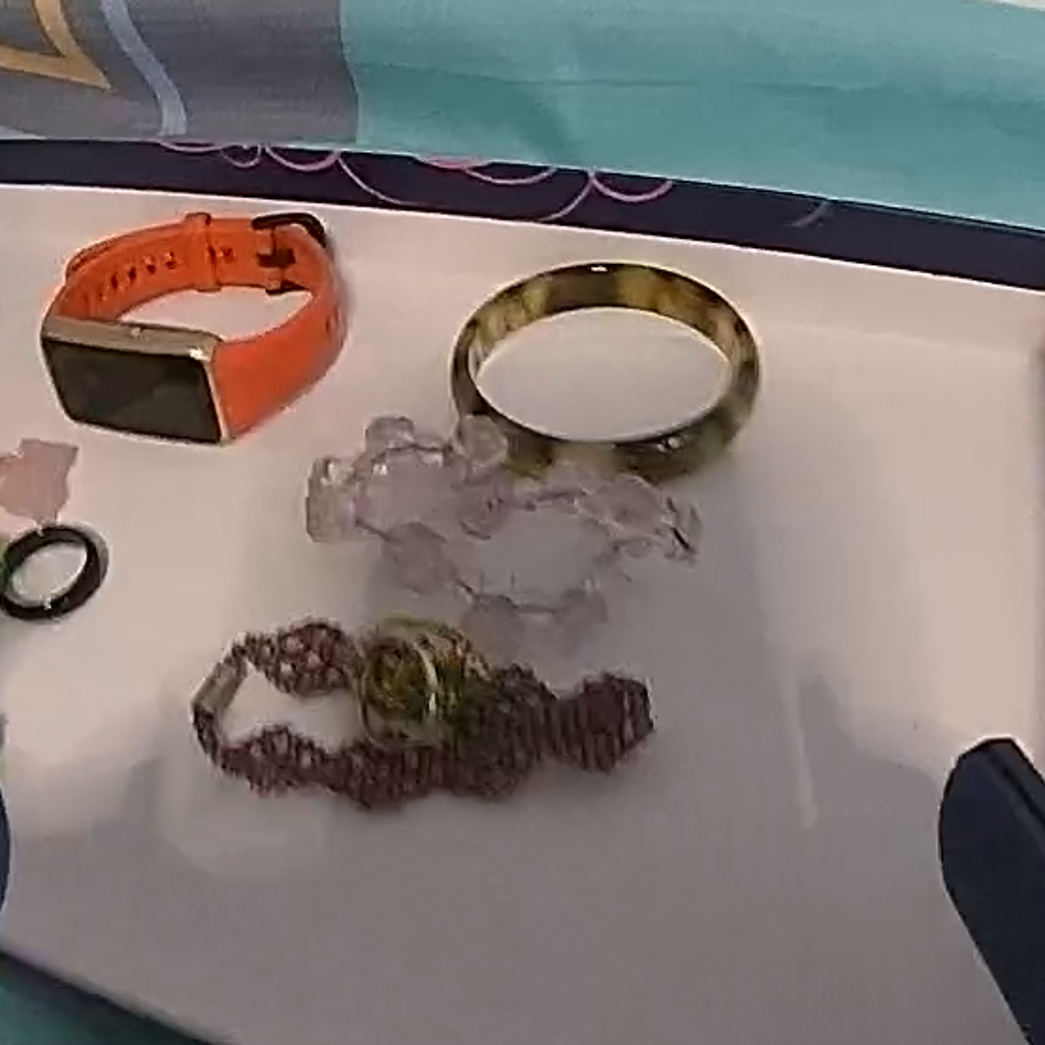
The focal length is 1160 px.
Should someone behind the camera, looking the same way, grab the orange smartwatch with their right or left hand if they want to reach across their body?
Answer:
right
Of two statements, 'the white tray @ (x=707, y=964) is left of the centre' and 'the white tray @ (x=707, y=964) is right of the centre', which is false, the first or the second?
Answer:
the first
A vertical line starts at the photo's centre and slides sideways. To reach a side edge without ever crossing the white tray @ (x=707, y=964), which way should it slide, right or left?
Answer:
left
